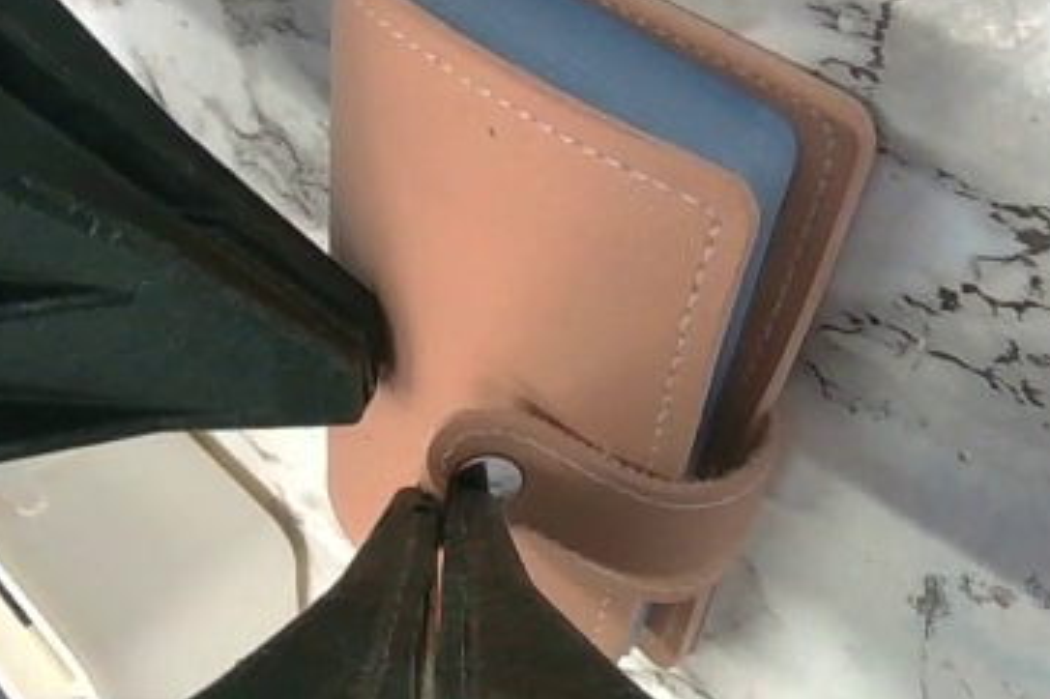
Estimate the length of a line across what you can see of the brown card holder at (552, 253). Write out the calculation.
True size: about 6.6 cm
Edge pixels: (335, 217), (791, 362)
Size in pixels = sqrt((791 - 335)^2 + (362 - 217)^2) = 478 px
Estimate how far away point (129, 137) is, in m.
0.14
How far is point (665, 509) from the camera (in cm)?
13.8
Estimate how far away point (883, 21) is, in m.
0.12
